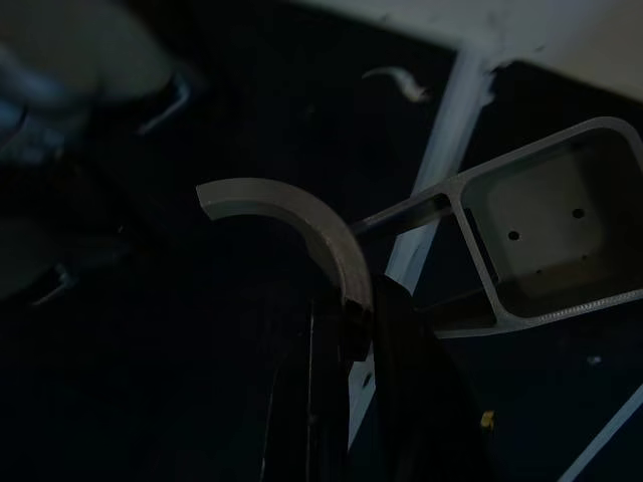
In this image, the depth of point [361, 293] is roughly 0.097 meters.
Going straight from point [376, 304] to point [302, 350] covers 0.021 meters.
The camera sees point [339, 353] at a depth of 0.077 meters.
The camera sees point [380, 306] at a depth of 0.088 meters.
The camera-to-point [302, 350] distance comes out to 0.078 meters.
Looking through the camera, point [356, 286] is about 0.097 meters away.
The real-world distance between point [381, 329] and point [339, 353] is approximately 0.010 meters.
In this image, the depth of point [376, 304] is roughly 0.090 meters.
